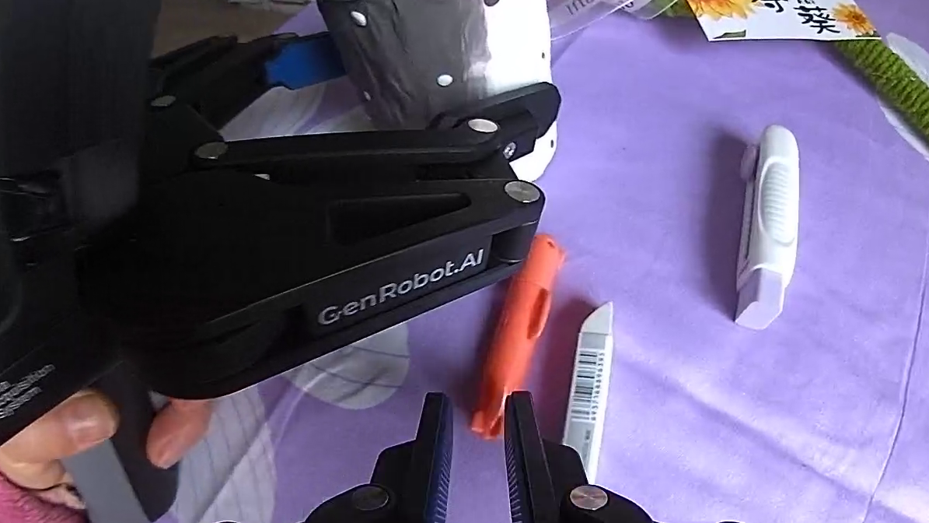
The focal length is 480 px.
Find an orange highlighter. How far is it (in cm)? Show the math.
Location: (525, 313)
Edges: (485, 437), (550, 236)
Apparent size = √((550 − 485)² + (437 − 236)²) = 211 px
Real size ≈ 6.7 cm
Depth = focal length × real size ÷ apparent size = 480 × 6.7 ÷ 211 = 15.2 cm
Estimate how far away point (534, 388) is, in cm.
14.8
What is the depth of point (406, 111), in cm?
13.4
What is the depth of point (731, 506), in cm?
12.2
